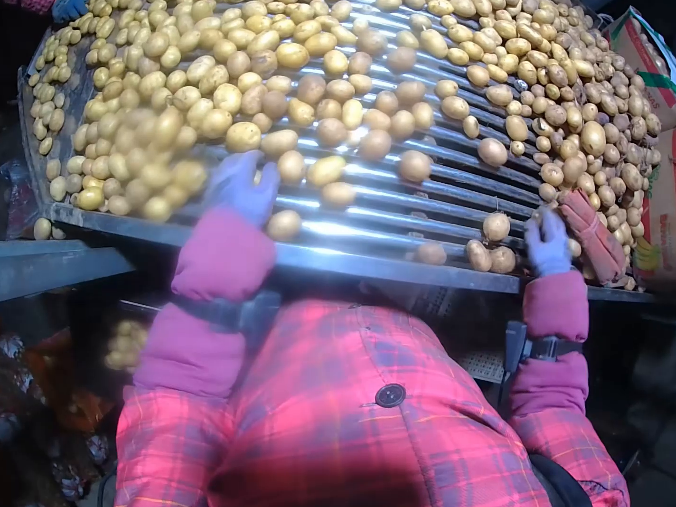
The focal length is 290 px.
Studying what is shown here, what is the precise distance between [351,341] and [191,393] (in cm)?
15.7

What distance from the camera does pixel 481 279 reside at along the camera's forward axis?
37.7 cm

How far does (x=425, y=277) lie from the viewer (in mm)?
373

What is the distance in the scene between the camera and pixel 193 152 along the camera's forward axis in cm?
37.3

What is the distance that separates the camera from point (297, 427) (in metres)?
0.167

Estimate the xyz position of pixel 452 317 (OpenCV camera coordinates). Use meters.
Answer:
(0.424, 0.242, 1.016)

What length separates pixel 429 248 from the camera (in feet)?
1.289

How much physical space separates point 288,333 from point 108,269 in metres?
0.315

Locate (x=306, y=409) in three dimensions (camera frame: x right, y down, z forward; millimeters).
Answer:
(-22, 109, 183)

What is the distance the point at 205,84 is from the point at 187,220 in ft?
0.685

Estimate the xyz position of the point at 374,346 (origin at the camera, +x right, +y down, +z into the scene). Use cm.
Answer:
(2.9, 7.4, 22.5)

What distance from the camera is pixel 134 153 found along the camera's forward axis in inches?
13.05

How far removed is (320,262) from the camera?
0.363m

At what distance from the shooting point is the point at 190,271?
0.835 ft

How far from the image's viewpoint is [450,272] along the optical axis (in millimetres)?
375
